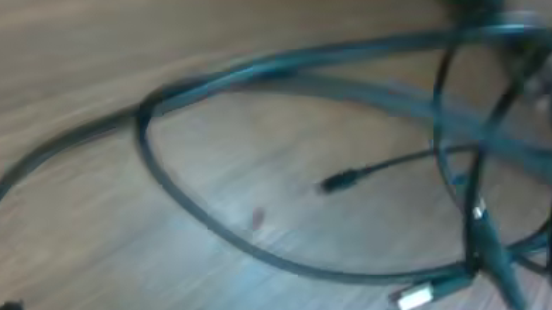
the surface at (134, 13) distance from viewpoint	33.1 cm
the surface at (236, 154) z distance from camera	34.0 cm
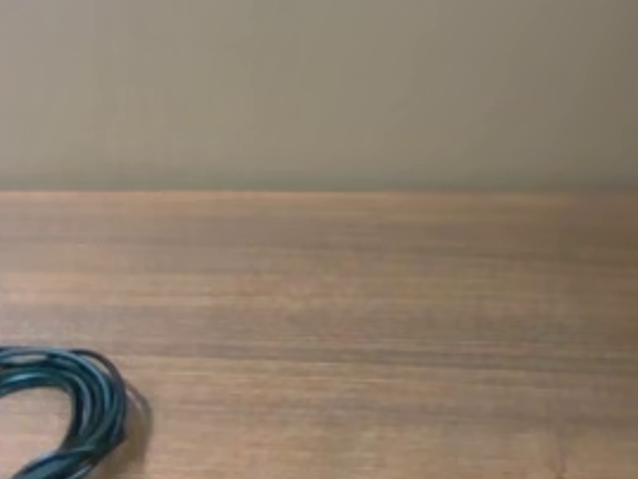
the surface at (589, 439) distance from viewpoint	36.2 cm
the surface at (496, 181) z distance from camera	63.1 cm
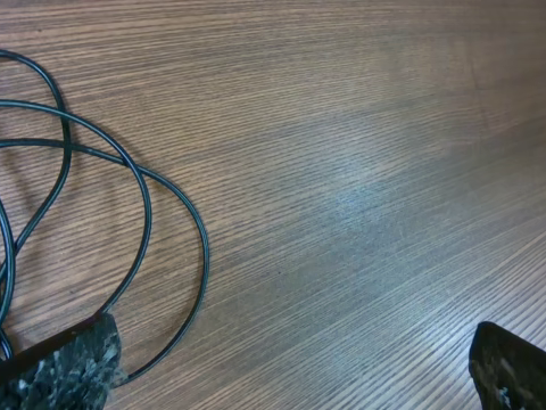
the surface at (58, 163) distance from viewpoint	19.8 cm
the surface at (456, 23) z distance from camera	34.7 cm
